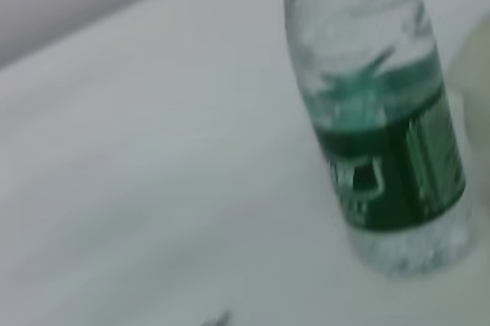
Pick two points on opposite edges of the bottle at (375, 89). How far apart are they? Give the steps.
Real span: about 5.9 cm
Endpoints: (306, 110), (442, 70)
Span in the image = sqrt((442 - 306)^2 + (110 - 70)^2) = 142 px
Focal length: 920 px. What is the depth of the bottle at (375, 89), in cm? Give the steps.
Distance from the camera = focal length * real span / span in the image = 920 * 5.9 / 142 = 38.2 cm
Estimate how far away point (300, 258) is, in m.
0.466
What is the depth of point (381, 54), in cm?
36.1
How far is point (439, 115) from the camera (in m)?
0.386
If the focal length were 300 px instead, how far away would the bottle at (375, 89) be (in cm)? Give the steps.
Distance from the camera = focal length * real span / span in the image = 300 * 5.9 / 142 = 12.5 cm
